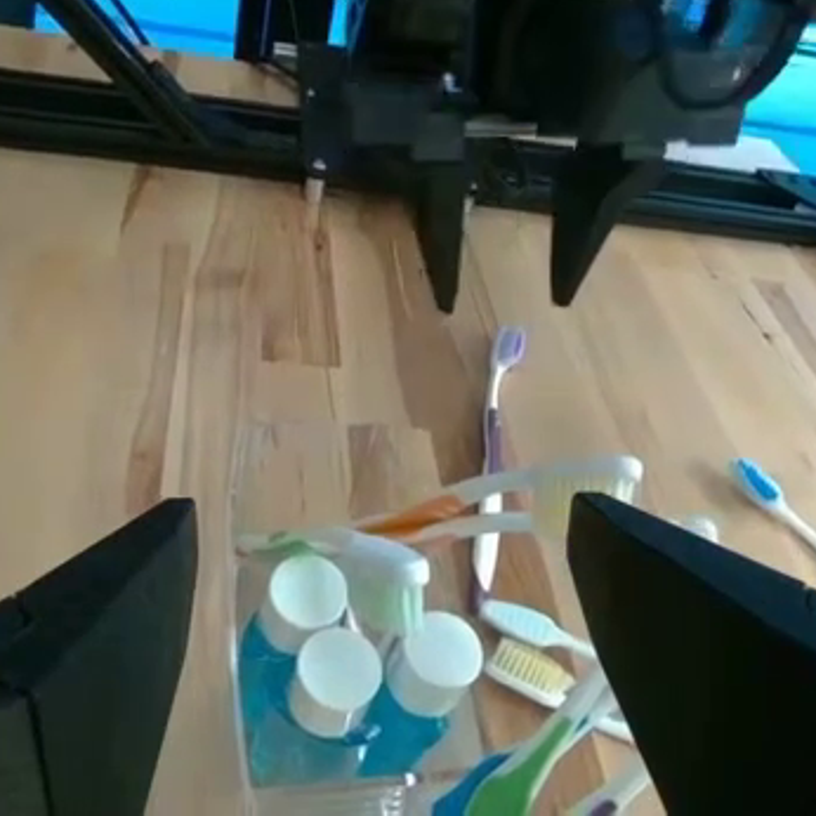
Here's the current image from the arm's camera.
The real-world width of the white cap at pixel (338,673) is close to 21mm.
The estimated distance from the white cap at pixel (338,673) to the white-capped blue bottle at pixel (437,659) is 28mm.
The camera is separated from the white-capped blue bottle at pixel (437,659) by 204mm.
